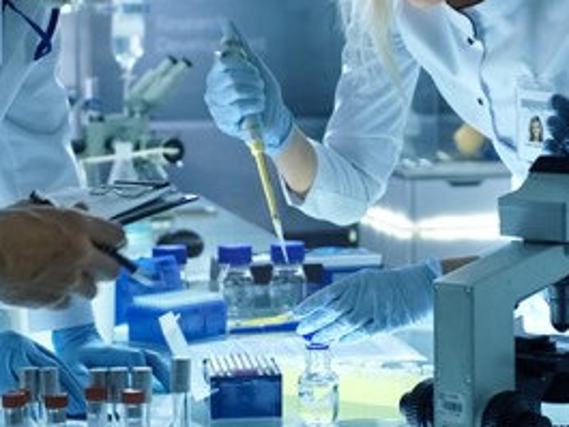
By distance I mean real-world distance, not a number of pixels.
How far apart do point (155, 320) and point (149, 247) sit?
0.89 m

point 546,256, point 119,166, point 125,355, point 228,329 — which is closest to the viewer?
point 546,256

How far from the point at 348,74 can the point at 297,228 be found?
3252 millimetres

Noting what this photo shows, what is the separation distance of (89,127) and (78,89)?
193cm

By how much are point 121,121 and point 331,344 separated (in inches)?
77.4

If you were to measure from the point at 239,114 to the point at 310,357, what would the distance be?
69 centimetres

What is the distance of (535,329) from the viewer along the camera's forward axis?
8.64 feet

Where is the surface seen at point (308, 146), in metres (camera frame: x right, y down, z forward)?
(0.05, -0.13, 3.05)

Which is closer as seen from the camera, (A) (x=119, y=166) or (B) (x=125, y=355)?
(B) (x=125, y=355)

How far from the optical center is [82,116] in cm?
484

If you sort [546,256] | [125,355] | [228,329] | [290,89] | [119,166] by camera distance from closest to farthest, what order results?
[546,256] → [125,355] → [228,329] → [119,166] → [290,89]

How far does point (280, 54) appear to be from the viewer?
23.9ft

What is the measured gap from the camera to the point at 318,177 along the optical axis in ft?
10.0

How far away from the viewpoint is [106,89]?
7012mm

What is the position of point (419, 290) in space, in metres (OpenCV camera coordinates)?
(0.20, 0.12, 2.30)

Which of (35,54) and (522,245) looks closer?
(522,245)

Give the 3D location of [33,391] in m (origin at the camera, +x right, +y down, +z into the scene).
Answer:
(-0.31, 0.22, 1.94)

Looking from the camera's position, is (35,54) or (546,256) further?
(35,54)

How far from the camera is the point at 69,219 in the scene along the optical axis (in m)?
1.53

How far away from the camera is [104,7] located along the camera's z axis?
6.36 metres

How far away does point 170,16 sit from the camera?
719cm

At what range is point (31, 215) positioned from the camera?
1.52 meters

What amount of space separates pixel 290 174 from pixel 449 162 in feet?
10.8
